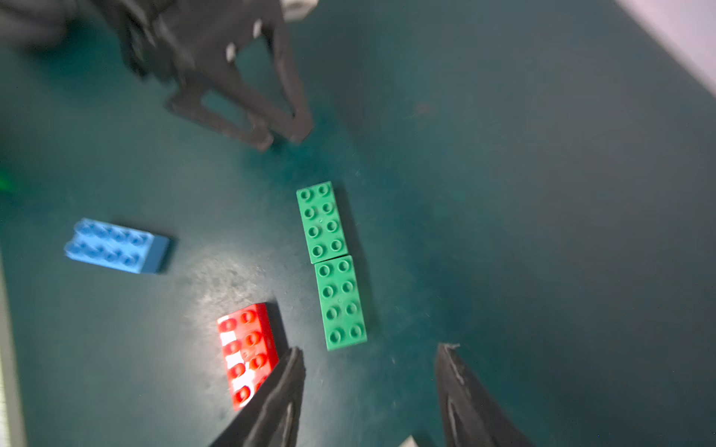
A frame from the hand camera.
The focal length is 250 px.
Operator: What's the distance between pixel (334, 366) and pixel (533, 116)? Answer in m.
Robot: 0.325 meters
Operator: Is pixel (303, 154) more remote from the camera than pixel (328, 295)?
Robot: Yes
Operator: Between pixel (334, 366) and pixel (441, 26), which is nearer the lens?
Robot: Pixel (334, 366)
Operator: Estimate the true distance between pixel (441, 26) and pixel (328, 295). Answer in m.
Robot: 0.334 meters
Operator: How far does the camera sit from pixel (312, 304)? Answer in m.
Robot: 0.231 meters
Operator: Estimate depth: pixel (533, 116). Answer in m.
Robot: 0.285 meters
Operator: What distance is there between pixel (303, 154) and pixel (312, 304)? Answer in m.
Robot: 0.146 meters
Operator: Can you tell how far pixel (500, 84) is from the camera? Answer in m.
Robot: 0.295 meters
